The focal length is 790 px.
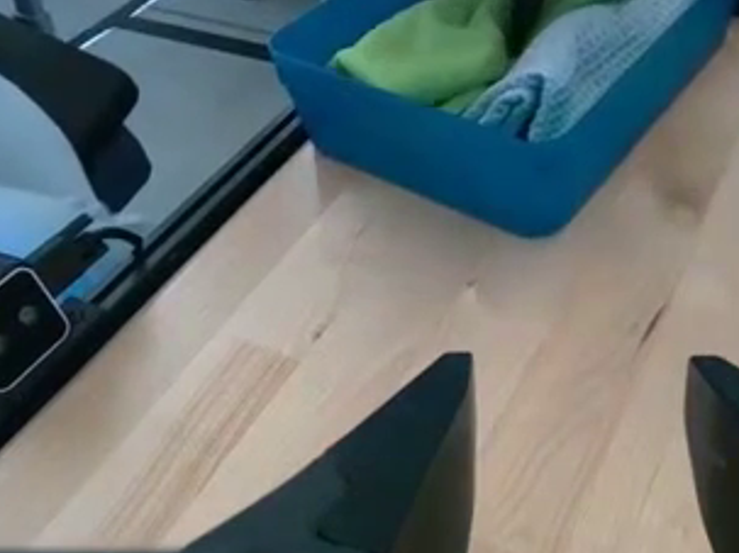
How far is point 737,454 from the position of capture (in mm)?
80

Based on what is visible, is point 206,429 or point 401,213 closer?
point 206,429

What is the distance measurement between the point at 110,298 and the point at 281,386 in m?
0.100

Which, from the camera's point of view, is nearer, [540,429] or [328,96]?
[540,429]

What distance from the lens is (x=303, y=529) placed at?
0.066m

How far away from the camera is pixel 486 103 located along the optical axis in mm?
423

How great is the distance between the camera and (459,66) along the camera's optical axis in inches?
17.26

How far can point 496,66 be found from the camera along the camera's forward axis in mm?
445

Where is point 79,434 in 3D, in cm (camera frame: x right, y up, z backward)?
(-11.9, -6.6, -35.3)

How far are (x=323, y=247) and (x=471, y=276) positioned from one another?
80 millimetres

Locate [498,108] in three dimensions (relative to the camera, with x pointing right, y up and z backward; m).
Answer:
(0.067, 0.087, -0.404)

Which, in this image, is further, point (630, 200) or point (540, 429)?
point (630, 200)

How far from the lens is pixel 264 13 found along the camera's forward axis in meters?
2.242

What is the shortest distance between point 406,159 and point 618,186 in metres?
0.113

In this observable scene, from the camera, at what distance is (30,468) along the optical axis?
345 mm

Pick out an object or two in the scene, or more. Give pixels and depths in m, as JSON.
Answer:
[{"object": "blue tray", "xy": [518, 176], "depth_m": 0.365}]

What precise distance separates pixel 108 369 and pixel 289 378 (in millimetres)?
83

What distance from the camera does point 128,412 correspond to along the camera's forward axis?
357 mm
